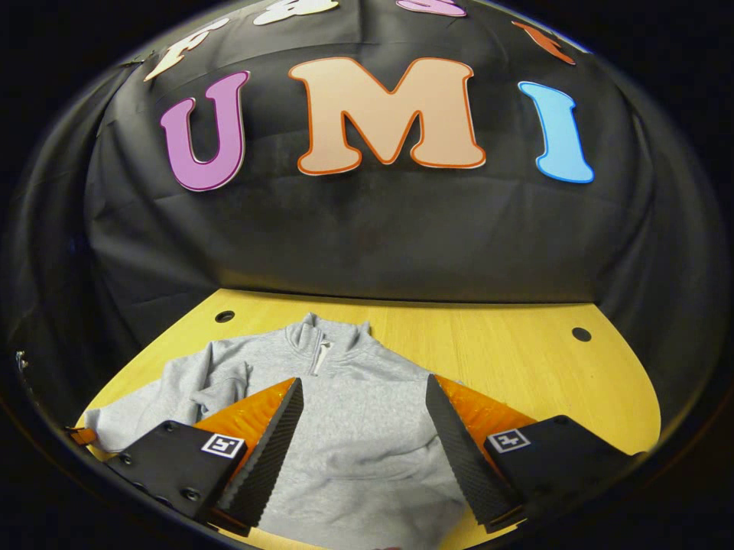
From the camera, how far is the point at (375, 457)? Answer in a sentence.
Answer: The camera is separated from the point at (375, 457) by 211 mm.
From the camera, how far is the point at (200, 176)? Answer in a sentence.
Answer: The camera is separated from the point at (200, 176) by 443 mm.
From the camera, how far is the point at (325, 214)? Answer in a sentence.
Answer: The camera is separated from the point at (325, 214) by 509 mm.
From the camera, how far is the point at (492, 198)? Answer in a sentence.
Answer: The camera is separated from the point at (492, 198) by 449 mm.
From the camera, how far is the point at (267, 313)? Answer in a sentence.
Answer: The camera is separated from the point at (267, 313) by 590 mm.
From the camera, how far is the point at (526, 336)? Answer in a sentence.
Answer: The camera is separated from the point at (526, 336) by 443 mm.
